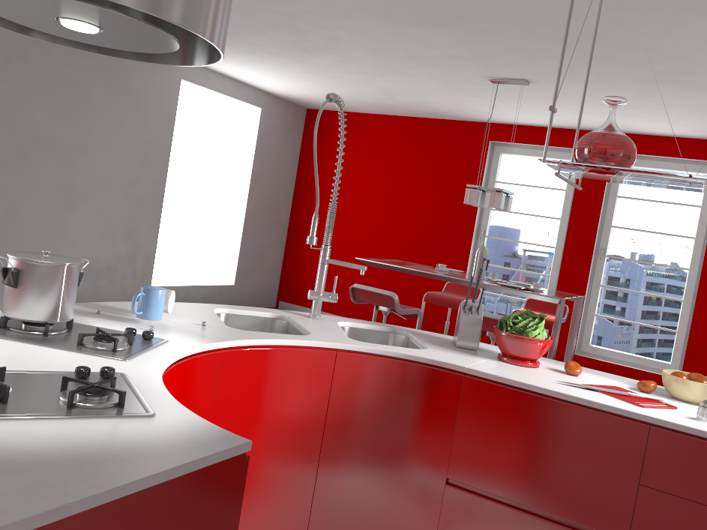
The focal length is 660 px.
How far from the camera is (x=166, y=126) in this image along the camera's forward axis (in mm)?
6562

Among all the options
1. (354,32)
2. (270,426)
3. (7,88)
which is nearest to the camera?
(270,426)

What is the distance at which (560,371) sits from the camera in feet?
8.22

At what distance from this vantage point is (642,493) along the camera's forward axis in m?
2.01

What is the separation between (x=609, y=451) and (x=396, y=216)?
5.93 m

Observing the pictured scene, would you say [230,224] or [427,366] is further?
[230,224]

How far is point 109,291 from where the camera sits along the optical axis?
249 inches

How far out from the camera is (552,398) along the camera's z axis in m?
2.16

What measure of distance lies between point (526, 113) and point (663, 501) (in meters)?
5.06

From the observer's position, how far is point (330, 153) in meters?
8.34

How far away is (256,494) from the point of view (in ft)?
7.52

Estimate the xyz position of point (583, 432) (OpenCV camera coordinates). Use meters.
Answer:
(0.73, 0.53, 2.10)

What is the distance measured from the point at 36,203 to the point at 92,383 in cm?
473

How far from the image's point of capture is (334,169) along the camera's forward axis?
8308 millimetres

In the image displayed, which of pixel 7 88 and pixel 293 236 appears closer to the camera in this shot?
pixel 7 88

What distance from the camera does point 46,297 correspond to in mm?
1761

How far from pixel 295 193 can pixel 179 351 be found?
22.4ft

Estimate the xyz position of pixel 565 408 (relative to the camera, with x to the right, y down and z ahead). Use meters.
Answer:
(0.68, 0.46, 2.13)

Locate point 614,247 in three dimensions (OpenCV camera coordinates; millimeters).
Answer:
(2677, -185, 6786)

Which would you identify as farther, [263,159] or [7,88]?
[263,159]

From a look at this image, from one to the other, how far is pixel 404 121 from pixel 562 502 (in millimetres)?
6220

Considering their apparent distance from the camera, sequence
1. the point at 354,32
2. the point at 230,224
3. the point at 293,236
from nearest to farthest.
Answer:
the point at 354,32, the point at 230,224, the point at 293,236

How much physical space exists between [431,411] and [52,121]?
14.8ft
